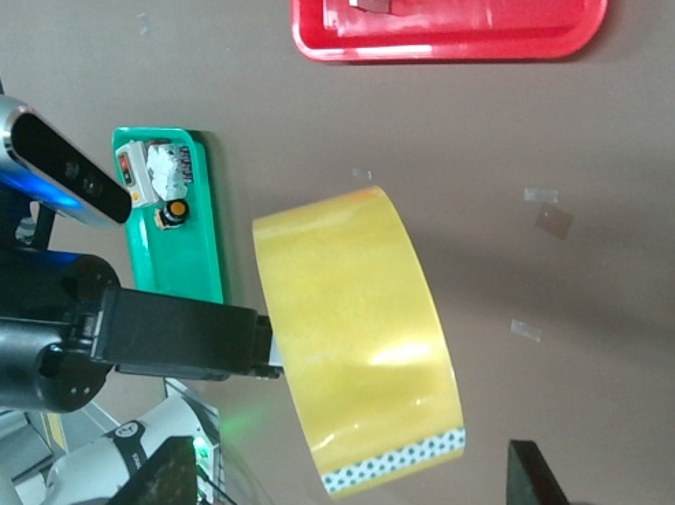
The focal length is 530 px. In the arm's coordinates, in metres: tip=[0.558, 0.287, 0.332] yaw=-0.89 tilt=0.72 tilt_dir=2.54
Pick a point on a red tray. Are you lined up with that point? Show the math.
Red tray: pixel (468, 10)
Where the gripper would land, going straight down: (381, 433)
Offset right in the picture ≈ -0.171 m (as if seen from straight overhead; perspective puts the point's pixel right of the landing spot)
Offset up in the picture ≈ 0.175 m
Picture right, in the arm's axes = (cos(yaw), sin(yaw)) = (cos(-0.89), sin(-0.89)) = (0.629, -0.777)
Picture up, in the arm's axes = (-sin(yaw), cos(yaw)) = (0.777, 0.629)
Move = offset right * picture right + offset up * picture up = -0.171 * (0.629, -0.777) + 0.175 * (0.777, 0.629) = (0.028, 0.243) m
New position = tip + move = (0.558, 0.287) + (0.028, 0.243) = (0.586, 0.530) m
Distance to move = sqrt(0.028^2 + 0.243^2) = 0.245 m
Lined up (within 0.02 m)? 0.245 >= 0.02, so no
